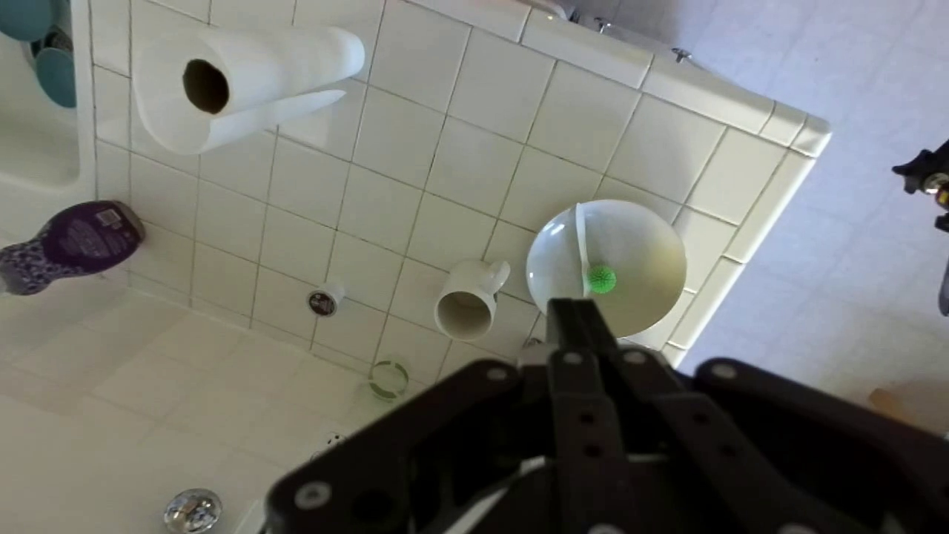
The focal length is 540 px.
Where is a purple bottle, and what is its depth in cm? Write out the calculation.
Position in the image: (88, 236)
Edges: (58, 212), (79, 277)
Apparent size = √((79 - 58)² + (277 - 212)²) = 68 px
Physical size ≈ 9.8 cm
Distance = focal length × physical size / apparent size = 540 × 9.8 / 68 = 77.8 cm
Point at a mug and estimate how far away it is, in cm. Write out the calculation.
Position in the image: (467, 308)
Edges: (455, 339), (481, 261)
Apparent size = √((481 - 455)² + (339 - 261)²) = 82 px
Physical size ≈ 11.7 cm
Distance = focal length × physical size / apparent size = 540 × 11.7 / 82 = 77.0 cm
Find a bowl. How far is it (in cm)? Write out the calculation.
Position in the image: (640, 274)
Edges: (533, 241), (683, 288)
Apparent size = √((683 - 533)² + (288 - 241)²) = 157 px
Physical size ≈ 21.4 cm
Distance = focal length × physical size / apparent size = 540 × 21.4 / 157 = 73.6 cm
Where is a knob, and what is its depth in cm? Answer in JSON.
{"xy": [193, 509], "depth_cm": 33.5}
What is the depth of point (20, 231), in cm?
94.7
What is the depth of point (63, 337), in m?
0.83
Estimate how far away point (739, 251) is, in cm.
73.6
